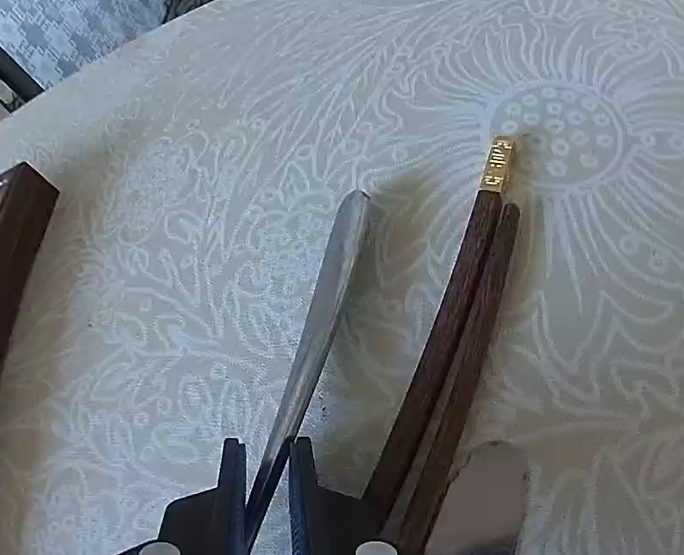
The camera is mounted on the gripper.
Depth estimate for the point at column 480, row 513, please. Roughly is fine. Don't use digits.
Eleven centimetres.
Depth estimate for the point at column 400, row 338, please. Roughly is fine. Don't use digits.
Fourteen centimetres.
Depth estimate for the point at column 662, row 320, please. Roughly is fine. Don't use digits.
Eleven centimetres.
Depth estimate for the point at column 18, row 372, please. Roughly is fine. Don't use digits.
Nineteen centimetres.
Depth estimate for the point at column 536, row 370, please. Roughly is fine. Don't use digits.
Twelve centimetres.
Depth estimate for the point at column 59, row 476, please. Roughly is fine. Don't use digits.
Fifteen centimetres.
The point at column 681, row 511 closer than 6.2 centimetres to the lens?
No.
